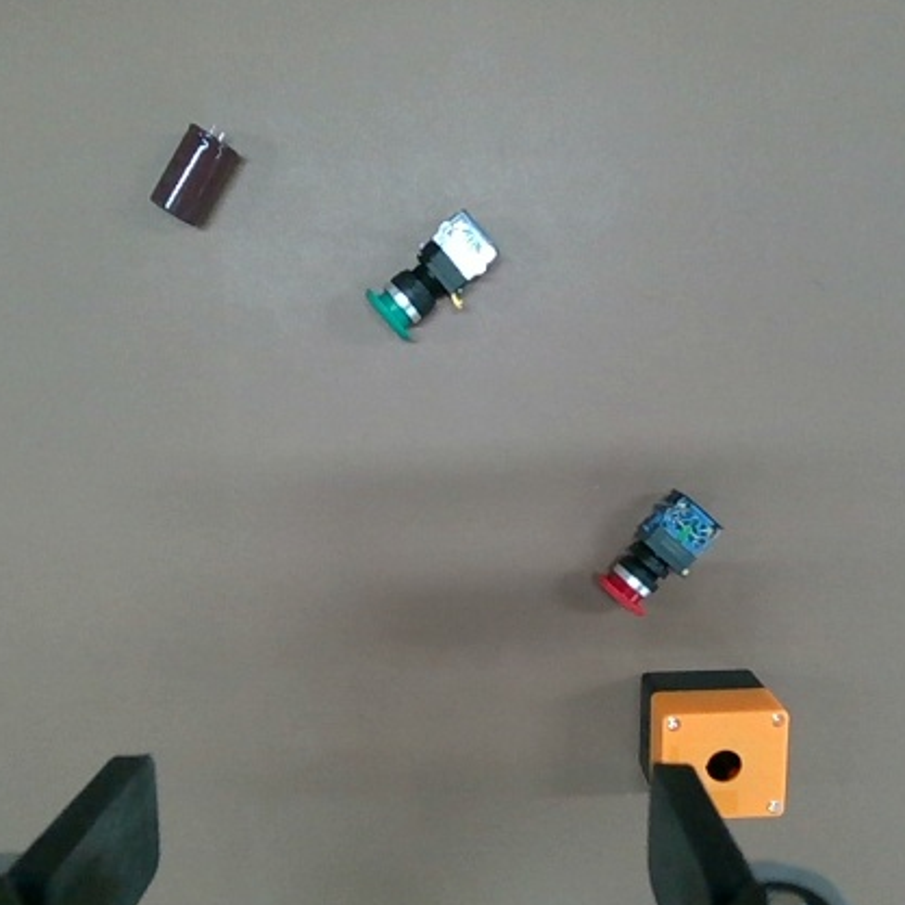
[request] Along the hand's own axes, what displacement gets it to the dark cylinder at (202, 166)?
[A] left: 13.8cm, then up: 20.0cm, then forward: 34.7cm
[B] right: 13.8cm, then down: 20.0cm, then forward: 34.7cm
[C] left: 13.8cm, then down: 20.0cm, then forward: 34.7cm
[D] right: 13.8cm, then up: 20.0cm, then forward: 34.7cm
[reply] [A]
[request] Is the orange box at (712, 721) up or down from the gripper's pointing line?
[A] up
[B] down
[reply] [B]
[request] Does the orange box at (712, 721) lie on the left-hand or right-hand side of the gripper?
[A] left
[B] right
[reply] [B]
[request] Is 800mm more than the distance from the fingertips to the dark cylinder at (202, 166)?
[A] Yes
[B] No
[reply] [A]
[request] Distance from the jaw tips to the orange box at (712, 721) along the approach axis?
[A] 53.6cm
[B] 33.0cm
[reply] [B]
